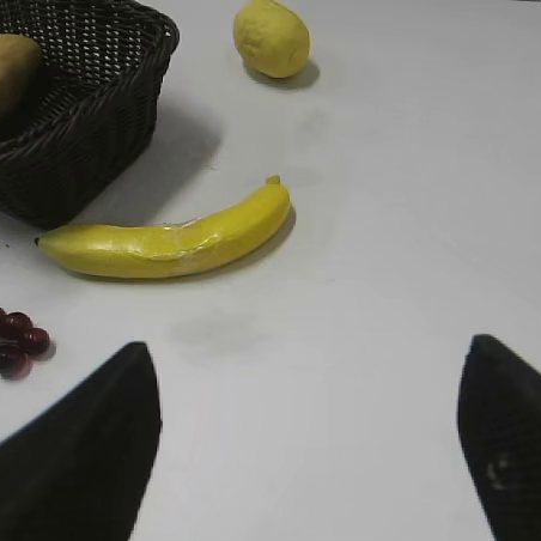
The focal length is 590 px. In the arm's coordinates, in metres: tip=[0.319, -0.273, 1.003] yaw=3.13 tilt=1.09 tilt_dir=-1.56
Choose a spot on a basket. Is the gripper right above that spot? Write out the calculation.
Basket: pixel (102, 126)
Going straight down, the gripper lands: below the image
Offset right in the image ≈ -0.135 m
Offset up in the image ≈ 0.250 m
Image right, in the arm's axes = (cos(yaw), sin(yaw)) = (cos(3.13), sin(3.13)) = (-1.000, 0.012)
Image up, in the arm's axes = (-sin(yaw), cos(yaw)) = (-0.012, -1.000)
Move = offset right × image right + offset up × image up = -0.135 × (-1.000, 0.012) + 0.250 × (-0.012, -1.000) = (0.132, -0.252) m
Target = tip + move = (0.319, -0.273) + (0.132, -0.252) = (0.451, -0.525) m
Length of the move = √(0.132² + (-0.252)²) = 0.284 m
Lined up (within 0.02 m)? 0.284 ≥ 0.02, so no
